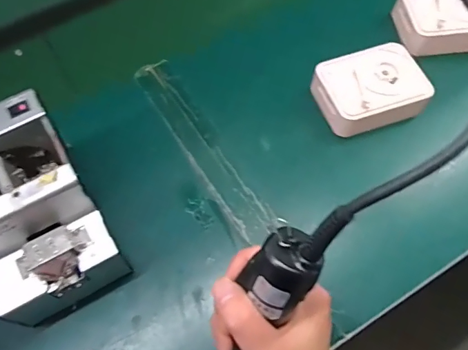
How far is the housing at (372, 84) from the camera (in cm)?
57.0
